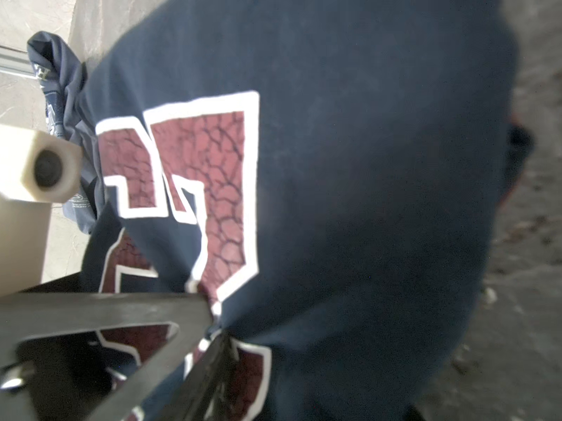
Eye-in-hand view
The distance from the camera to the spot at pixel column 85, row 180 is 36 centimetres.
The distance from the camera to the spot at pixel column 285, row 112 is 6 centimetres.
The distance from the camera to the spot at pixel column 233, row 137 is 8 centimetres.
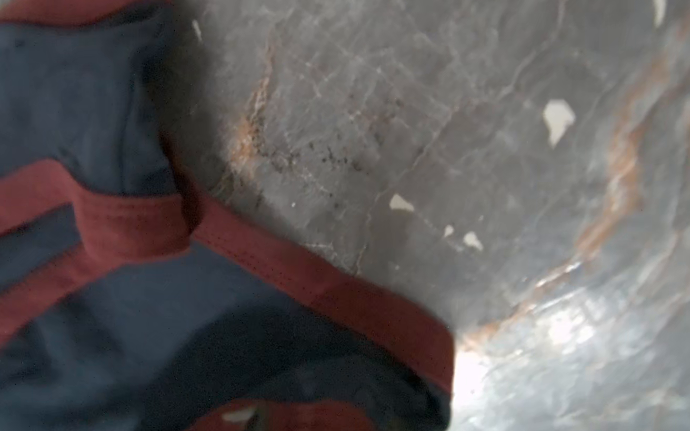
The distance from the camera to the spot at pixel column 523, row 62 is 10 centimetres.
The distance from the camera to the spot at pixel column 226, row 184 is 13 centimetres.
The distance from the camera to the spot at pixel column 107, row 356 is 14 centimetres.
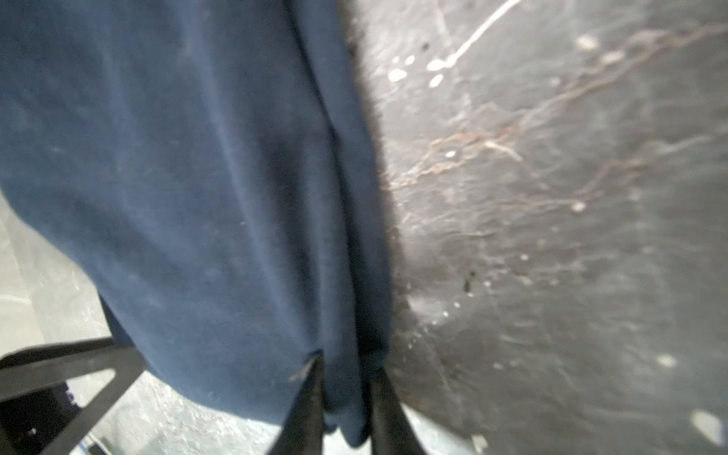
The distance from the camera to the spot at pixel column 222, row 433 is 17 centimetres.
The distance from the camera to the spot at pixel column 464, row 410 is 8 centimetres.
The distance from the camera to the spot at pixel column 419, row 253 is 8 centimetres.
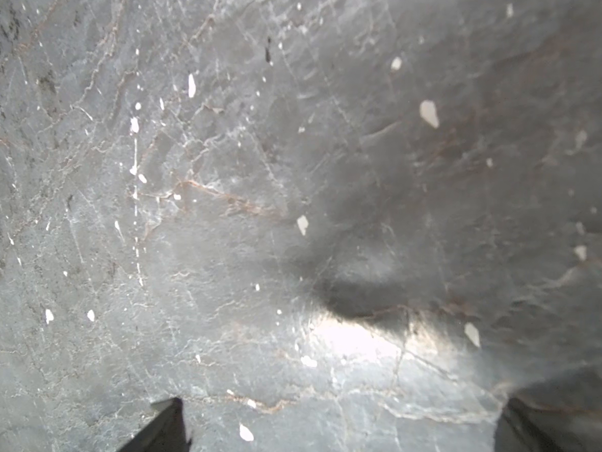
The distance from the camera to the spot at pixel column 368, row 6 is 9 centimetres.
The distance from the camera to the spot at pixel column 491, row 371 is 9 centimetres.
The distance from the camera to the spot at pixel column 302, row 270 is 12 centimetres.
